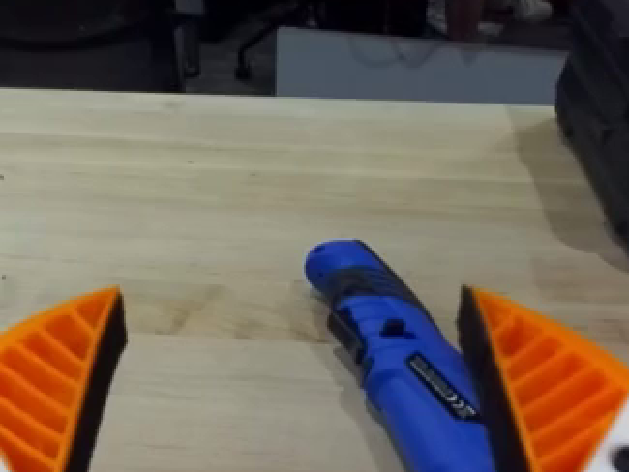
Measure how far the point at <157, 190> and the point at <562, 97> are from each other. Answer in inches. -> 13.5 inches.
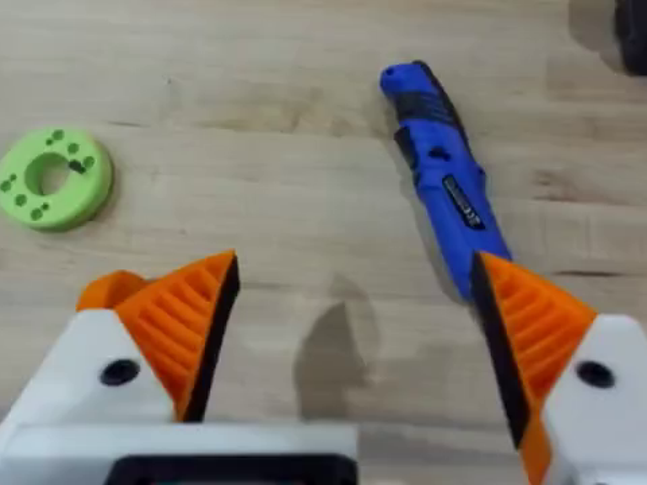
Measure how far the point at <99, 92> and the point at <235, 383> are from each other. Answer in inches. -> 11.3 inches.
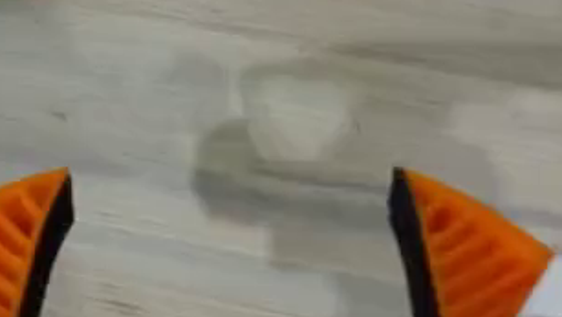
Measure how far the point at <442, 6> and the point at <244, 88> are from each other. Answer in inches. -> 5.5 inches.
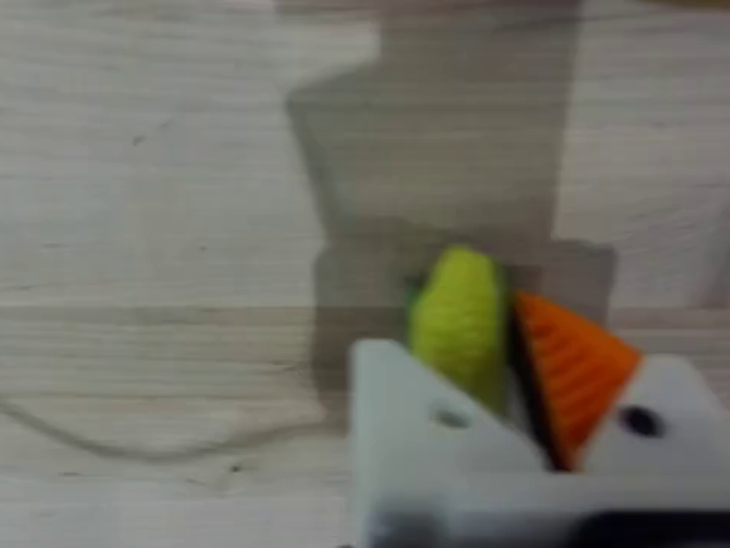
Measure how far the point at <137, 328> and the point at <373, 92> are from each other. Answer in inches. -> 4.6 inches.
